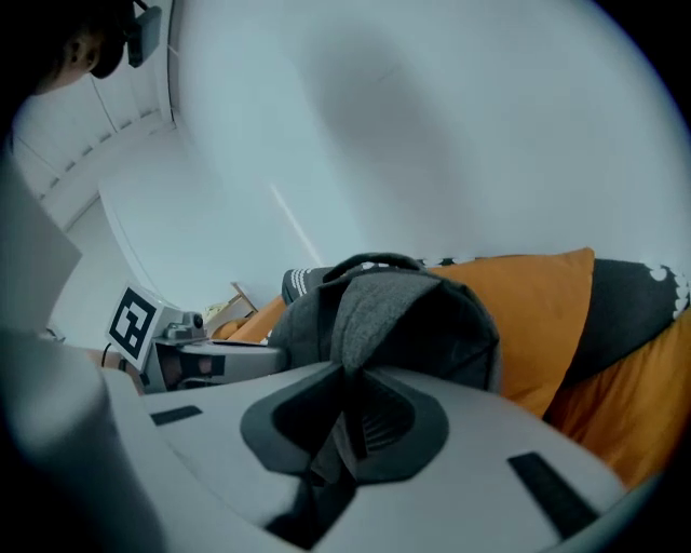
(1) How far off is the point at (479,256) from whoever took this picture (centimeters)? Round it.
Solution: about 27 centimeters
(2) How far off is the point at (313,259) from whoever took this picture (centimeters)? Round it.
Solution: about 75 centimeters
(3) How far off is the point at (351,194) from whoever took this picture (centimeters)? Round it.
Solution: about 39 centimeters
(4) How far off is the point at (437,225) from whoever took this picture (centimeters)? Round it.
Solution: about 30 centimeters
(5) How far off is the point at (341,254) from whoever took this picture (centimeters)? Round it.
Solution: about 58 centimeters
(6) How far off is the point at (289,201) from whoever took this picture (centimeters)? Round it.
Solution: about 58 centimeters
